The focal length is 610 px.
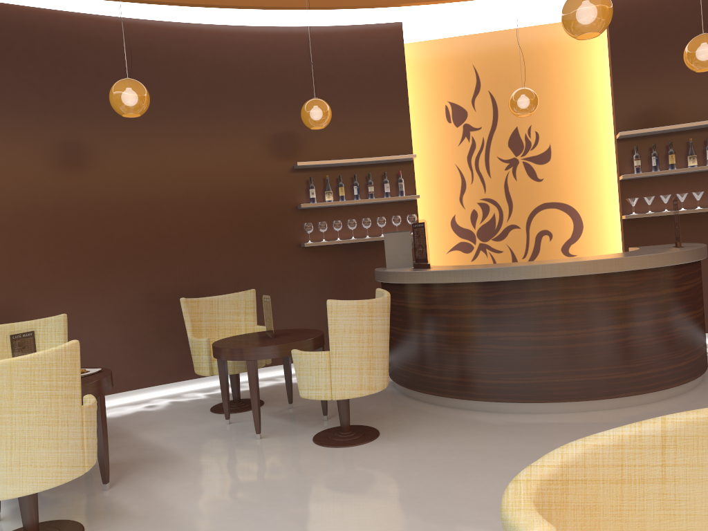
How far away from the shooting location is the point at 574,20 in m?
3.67

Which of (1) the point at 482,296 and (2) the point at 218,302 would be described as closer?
(1) the point at 482,296

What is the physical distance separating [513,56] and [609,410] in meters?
4.71

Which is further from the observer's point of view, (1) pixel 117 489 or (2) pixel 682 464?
(1) pixel 117 489

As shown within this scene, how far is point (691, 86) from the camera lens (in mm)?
6360

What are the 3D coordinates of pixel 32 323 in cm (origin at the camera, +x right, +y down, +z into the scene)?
(-248, 44, 472)

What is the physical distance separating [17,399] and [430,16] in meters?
6.01

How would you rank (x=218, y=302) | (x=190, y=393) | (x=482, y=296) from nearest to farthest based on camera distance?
(x=482, y=296) < (x=218, y=302) < (x=190, y=393)

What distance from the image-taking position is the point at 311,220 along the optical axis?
22.4ft

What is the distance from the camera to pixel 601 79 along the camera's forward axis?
7.33 metres

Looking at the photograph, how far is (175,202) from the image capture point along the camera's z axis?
249 inches

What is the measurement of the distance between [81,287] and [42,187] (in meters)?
0.99

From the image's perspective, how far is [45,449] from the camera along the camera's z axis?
9.25 feet

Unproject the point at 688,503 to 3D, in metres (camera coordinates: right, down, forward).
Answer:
(0.60, 0.42, 1.09)

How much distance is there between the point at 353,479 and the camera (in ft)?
11.7

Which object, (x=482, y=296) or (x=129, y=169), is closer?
(x=482, y=296)

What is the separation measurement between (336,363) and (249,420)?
1.41 metres

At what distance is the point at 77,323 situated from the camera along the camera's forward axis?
5.83m

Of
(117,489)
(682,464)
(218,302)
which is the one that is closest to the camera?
(682,464)

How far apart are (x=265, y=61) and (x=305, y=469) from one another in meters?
4.58

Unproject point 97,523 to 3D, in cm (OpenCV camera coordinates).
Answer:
(-136, 137, 325)

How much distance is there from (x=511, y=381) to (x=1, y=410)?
10.8ft

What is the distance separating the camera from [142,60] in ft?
20.3
